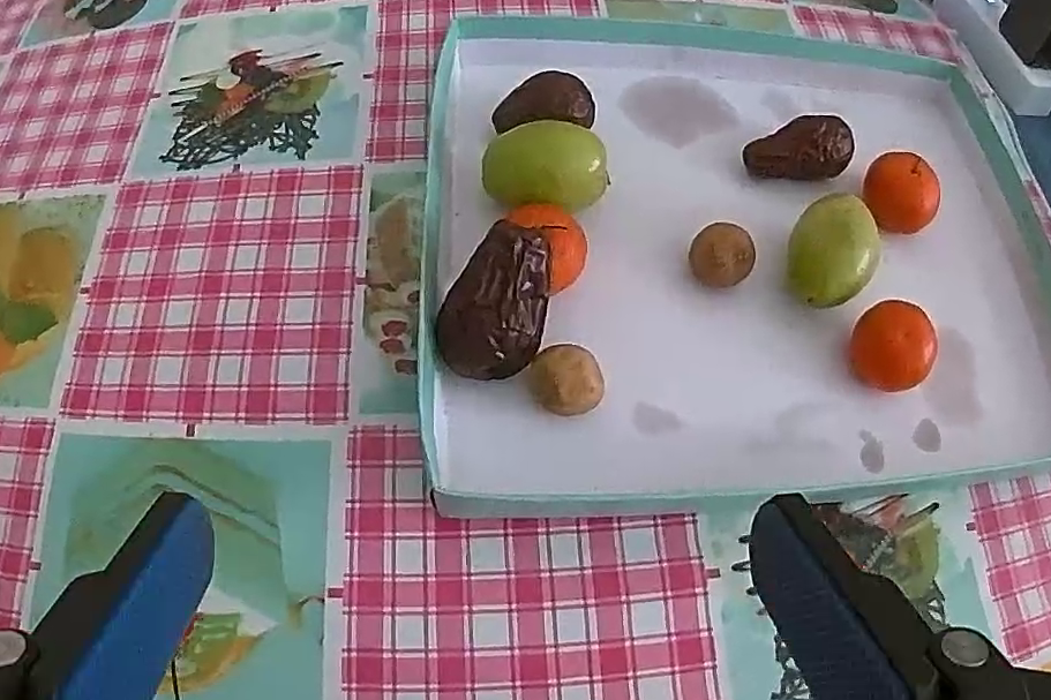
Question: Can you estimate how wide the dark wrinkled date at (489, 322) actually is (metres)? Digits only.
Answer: 0.03

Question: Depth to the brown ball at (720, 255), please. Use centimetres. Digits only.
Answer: 26

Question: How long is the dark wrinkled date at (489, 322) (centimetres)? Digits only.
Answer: 5

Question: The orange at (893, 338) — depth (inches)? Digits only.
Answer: 9

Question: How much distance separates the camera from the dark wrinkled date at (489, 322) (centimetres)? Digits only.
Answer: 24

